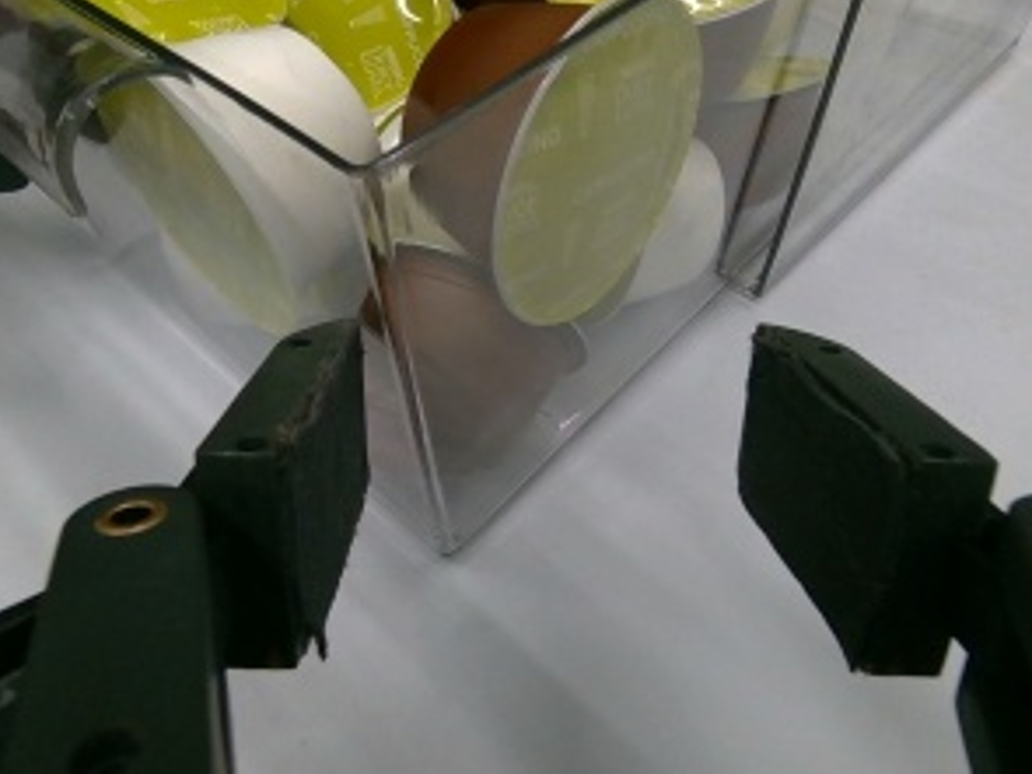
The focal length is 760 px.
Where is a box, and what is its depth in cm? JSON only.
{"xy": [638, 134], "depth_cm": 12.0}
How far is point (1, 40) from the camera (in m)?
0.113
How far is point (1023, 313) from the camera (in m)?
0.199
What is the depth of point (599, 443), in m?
0.174
